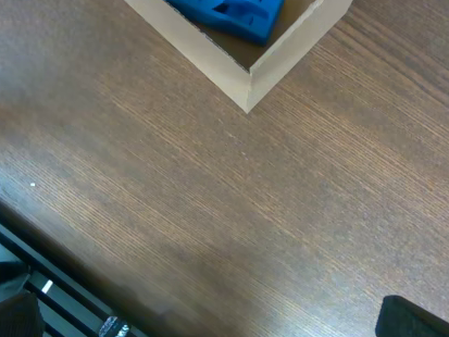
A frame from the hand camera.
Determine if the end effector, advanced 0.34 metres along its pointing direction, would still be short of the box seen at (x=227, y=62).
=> No.
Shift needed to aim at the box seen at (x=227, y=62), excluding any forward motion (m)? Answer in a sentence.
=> Shift 0.011 metres to the right and 0.043 metres up.
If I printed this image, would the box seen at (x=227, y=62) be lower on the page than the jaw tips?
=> No.
